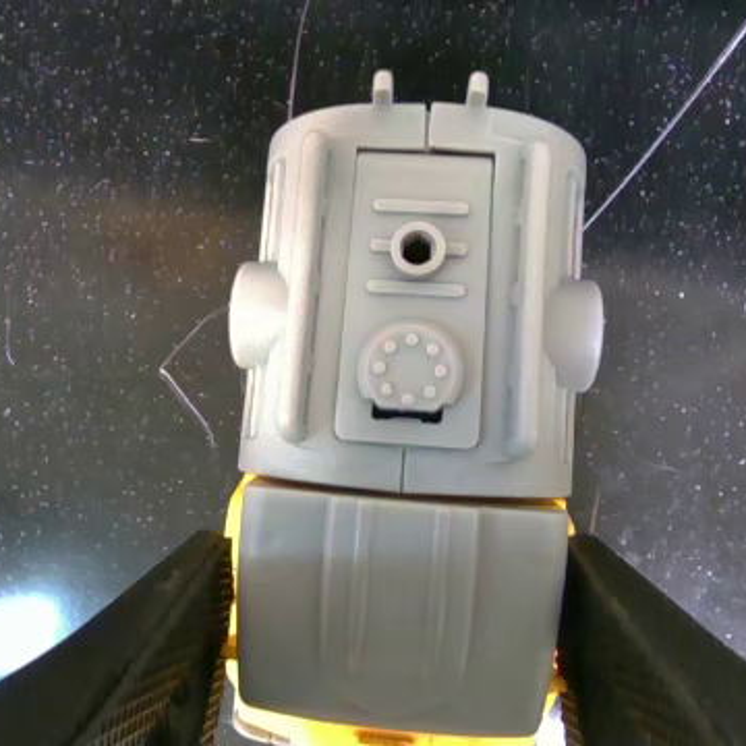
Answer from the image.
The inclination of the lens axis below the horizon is 78°.
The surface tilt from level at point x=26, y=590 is 0°.
